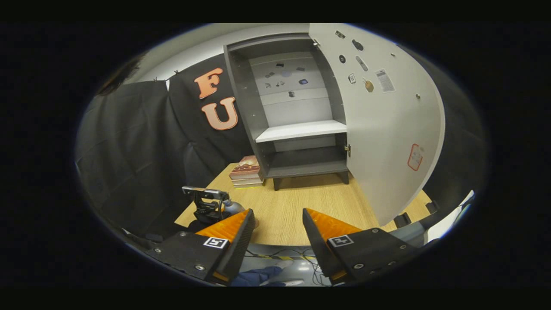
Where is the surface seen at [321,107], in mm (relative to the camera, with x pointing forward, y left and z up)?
(681, -280, 397)

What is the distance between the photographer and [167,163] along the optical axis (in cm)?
86.9

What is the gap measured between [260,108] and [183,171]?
0.95m

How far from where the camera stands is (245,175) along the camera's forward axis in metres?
0.73

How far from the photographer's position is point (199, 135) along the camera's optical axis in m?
0.89

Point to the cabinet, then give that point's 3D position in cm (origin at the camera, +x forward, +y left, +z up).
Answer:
[297,112], at (72.5, -13.1, 36.7)

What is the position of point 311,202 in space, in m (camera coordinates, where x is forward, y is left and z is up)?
(0.541, -0.156, -0.186)

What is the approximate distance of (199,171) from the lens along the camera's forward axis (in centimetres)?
104.4

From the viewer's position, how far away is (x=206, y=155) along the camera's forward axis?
1000 millimetres

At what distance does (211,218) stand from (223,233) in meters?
0.28

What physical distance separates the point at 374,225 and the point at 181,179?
58.75 inches

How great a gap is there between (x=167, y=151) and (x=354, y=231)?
1.27 meters

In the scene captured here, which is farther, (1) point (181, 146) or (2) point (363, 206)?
(1) point (181, 146)

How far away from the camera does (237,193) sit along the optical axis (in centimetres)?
70.0

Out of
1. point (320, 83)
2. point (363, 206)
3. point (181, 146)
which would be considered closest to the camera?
point (363, 206)

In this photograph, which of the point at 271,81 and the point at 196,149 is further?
the point at 196,149

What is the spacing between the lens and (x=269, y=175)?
2.082 ft

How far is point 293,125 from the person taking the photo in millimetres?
717
